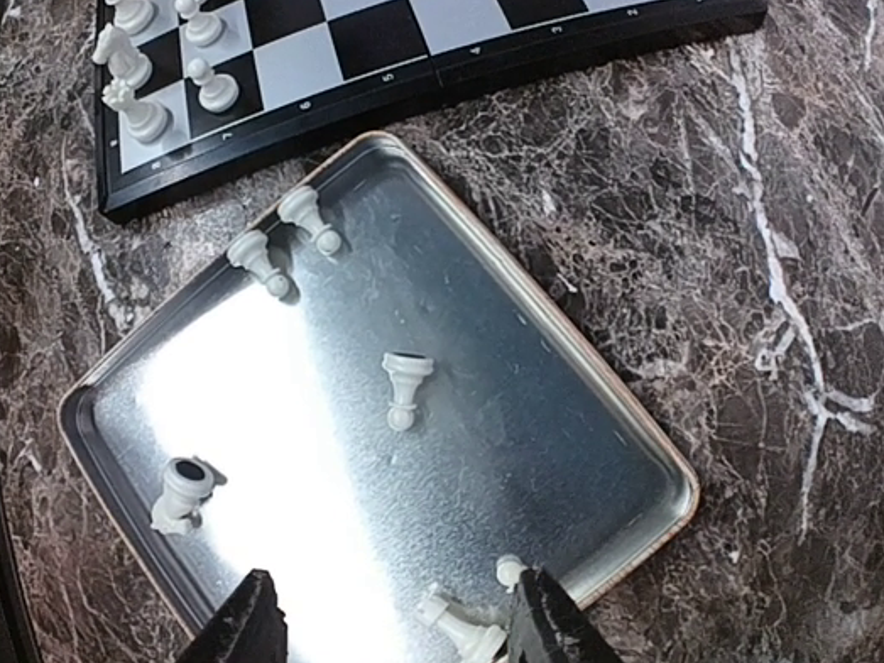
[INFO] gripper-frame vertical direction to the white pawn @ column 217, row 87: Up.
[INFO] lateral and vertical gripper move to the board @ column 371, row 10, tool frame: Left: 10 mm, up: 101 mm.
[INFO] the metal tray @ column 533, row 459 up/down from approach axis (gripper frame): Down: 34 mm.
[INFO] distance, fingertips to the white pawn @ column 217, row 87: 184 mm.
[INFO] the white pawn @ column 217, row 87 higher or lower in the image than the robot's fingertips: Higher.
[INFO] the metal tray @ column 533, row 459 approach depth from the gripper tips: 77 mm.
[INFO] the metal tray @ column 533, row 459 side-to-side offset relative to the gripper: Right: 43 mm.
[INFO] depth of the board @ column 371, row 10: 206 mm.
